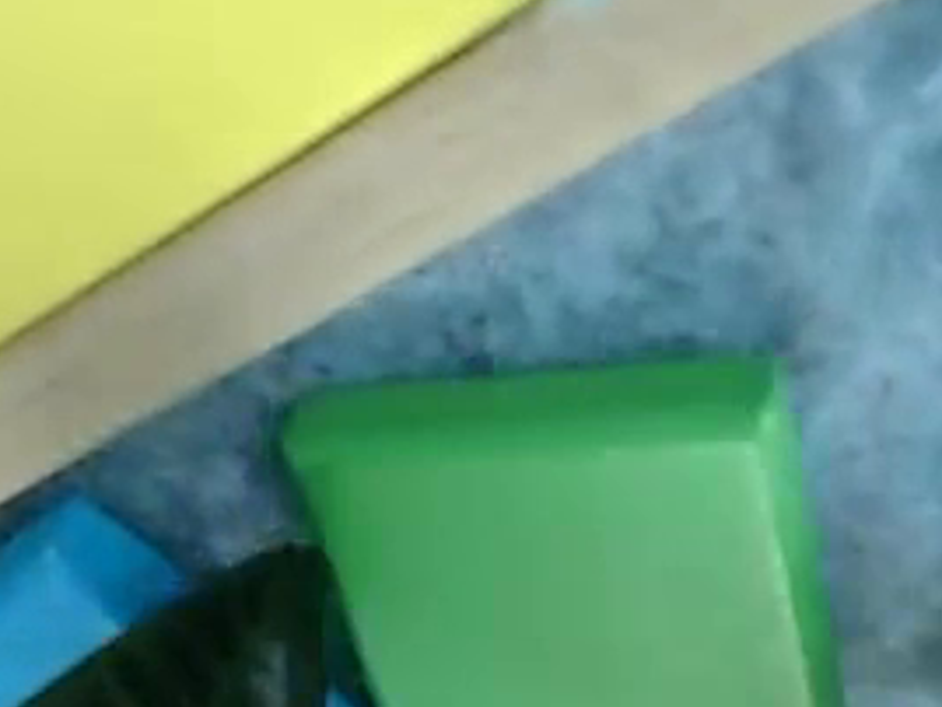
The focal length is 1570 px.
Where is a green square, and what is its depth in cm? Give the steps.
Location: (572, 554)
Opposite edges: (348, 606), (819, 564)
Span in pixels = sqrt((819 - 348)**2 + (606 - 564)**2) = 473 px
Real span ~ 3.4 cm
Depth = focal length * real span / span in pixels = 1570 * 3.4 / 473 = 11.3 cm
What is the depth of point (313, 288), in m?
0.10
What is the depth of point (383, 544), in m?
0.11
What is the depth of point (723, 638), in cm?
11.0
